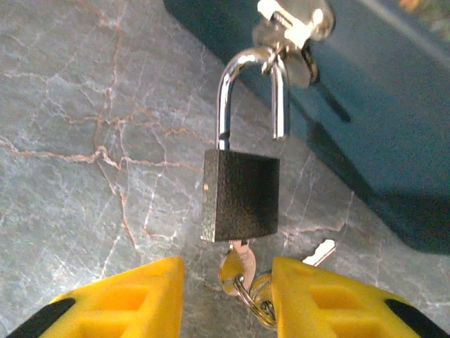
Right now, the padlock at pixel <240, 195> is 0.029 m from the gripper tips.
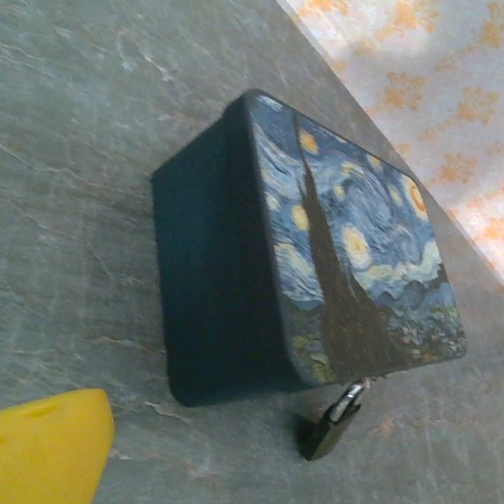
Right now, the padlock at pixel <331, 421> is 0.138 m from the gripper tips.
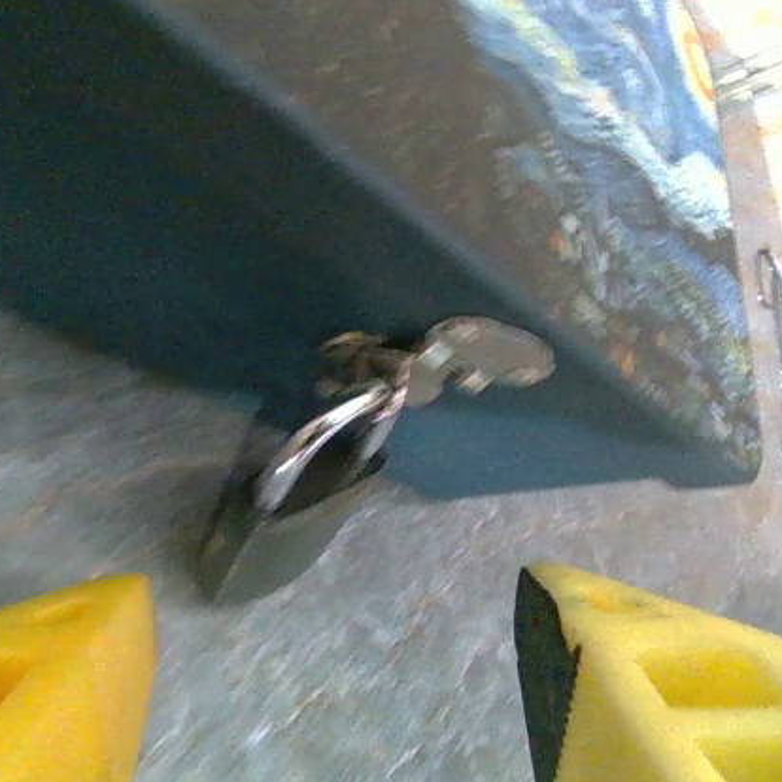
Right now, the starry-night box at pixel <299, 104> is 0.061 m from the gripper tips.
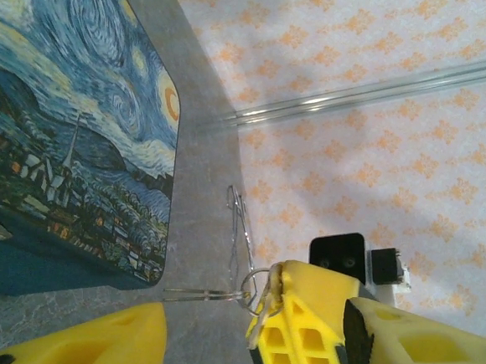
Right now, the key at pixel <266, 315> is 0.050 m from the gripper tips.
